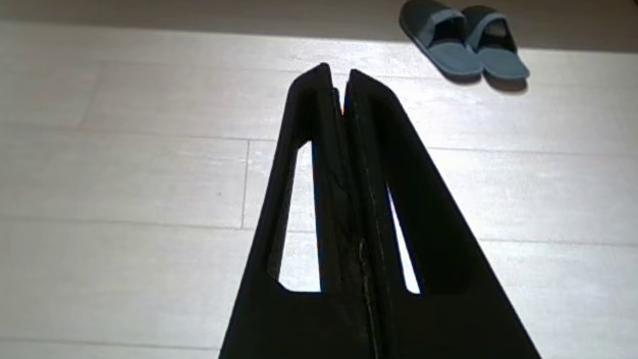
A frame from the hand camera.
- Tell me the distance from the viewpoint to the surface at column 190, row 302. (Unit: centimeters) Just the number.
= 87.1
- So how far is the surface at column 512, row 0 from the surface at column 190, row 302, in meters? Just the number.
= 1.055
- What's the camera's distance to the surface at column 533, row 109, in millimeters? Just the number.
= 1231
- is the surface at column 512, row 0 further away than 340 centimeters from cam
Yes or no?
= no
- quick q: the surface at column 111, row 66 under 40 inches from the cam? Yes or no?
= no
